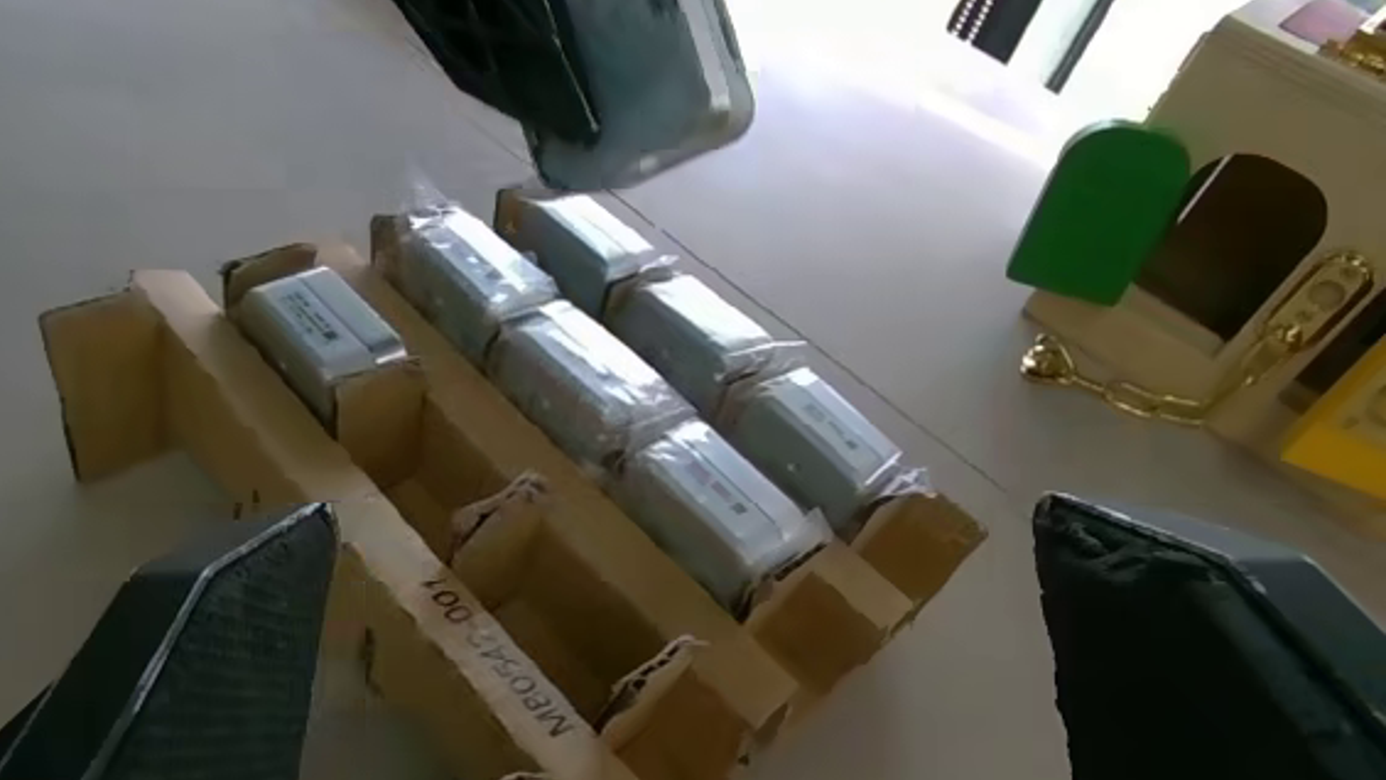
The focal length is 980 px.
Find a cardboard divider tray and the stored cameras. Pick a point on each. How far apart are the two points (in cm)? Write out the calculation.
Cardboard divider tray: at (526, 683), depth ≈ 19.6 cm
Stored cameras: at (550, 376), depth ≈ 24.9 cm
Difference across the image ≈ 6.6 cm
Depth difference = 24.9 − 19.6 = 5.3 cm
Total distance = √(difference across the image² + depth difference²) = √(6.6² + 5.3²) = 8.5 cm
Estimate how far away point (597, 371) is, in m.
0.249
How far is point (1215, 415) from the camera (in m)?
0.384
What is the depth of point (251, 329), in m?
0.245
